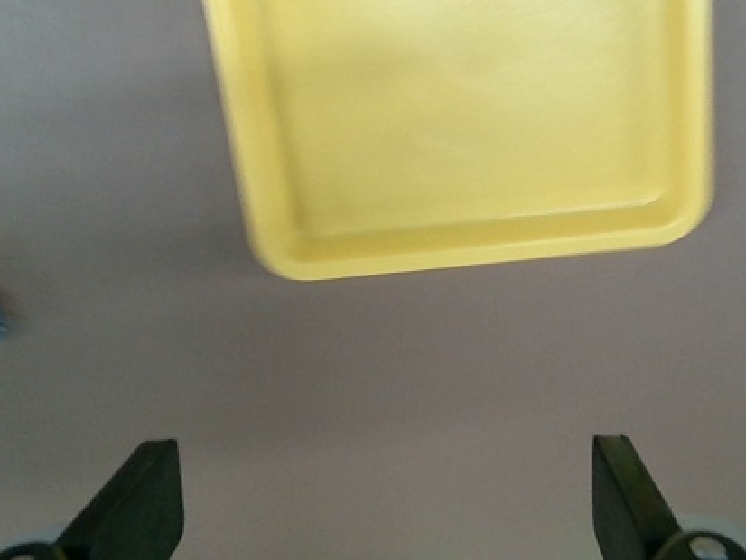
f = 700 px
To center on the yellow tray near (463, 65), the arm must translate right.
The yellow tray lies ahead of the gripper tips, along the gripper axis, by 0.353 m.
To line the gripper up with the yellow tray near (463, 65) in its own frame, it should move 0.035 m to the right and 0.113 m up.
